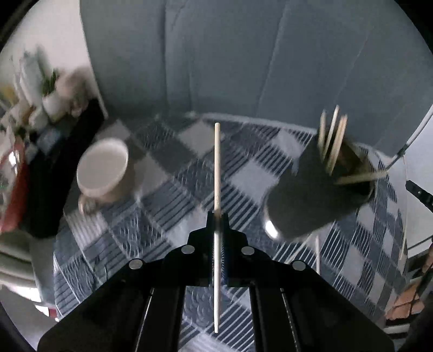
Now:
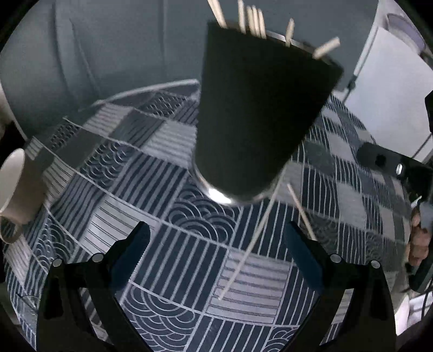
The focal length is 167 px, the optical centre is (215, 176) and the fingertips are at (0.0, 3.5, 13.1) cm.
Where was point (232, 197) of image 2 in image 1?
[280, 234]
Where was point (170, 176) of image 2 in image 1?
[246, 208]
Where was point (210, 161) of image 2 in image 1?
[279, 206]
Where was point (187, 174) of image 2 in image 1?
[257, 210]
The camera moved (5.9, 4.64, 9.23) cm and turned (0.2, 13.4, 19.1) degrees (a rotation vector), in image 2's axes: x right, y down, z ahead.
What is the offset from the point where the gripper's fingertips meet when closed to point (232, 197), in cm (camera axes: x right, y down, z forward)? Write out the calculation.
Match in image 1: (280, 234)
Lens distortion: too large to triangulate
Depth ≈ 18.8 cm
Right of the camera = (x − centre x) × depth / focal length = (232 − 215) × 18.8 / 167 = 1.9 cm
Down from the camera = (y − centre y) × depth / focal length = (197 − 176) × 18.8 / 167 = 2.4 cm
Offset = (right, down, depth) − fingertips = (1.9, 2.4, 18.8) − (0.0, 3.5, 13.1) = (1.9, -1.1, 5.7) cm
If I closed now, would that point be between the fingertips? no
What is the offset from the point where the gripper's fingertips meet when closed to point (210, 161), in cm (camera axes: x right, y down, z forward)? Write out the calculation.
Match in image 1: (279, 206)
Lens distortion: too large to triangulate
Depth ≈ 15.9 cm
Right of the camera = (x − centre x) × depth / focal length = (210 − 215) × 15.9 / 167 = -0.5 cm
Down from the camera = (y − centre y) × depth / focal length = (161 − 176) × 15.9 / 167 = -1.4 cm
Offset = (right, down, depth) − fingertips = (-0.5, -1.4, 15.9) − (0.0, 3.5, 13.1) = (-0.5, -4.9, 2.8) cm
If I closed now, would that point be between the fingertips? no
